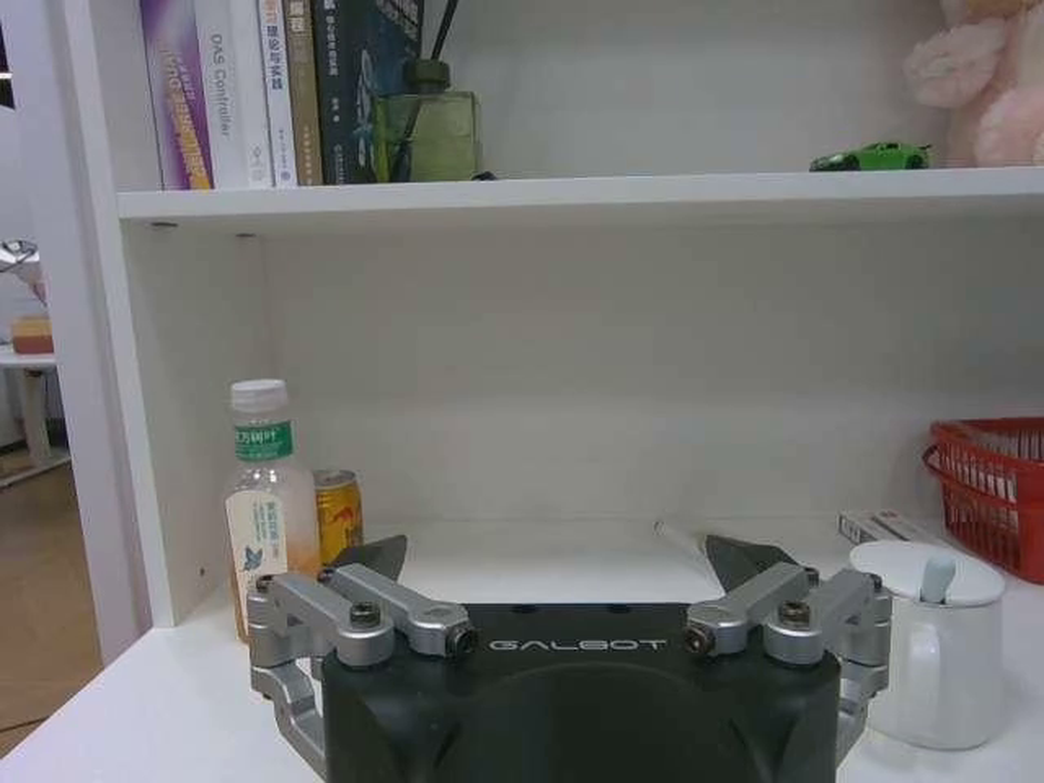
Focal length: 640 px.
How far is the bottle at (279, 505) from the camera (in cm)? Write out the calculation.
True size ≈ 6.4 cm
Endpoints: (226, 511), (315, 502)
Size in pixels = √((315 - 226)² + (511 - 502)²) = 89 px
Depth = focal length · true size / size in pixels = 640 · 6.4 / 89 = 46.0 cm
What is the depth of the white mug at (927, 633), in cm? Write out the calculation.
True size ≈ 12.1 cm
Endpoints: (926, 544), (930, 748)
Size in pixels = √((930 - 926)² + (748 - 544)²) = 204 px
Depth = focal length · true size / size in pixels = 640 · 12.1 / 204 = 38.0 cm
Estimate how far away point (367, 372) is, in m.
0.72
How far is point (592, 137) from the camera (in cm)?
66.6
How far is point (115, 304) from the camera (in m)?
0.48
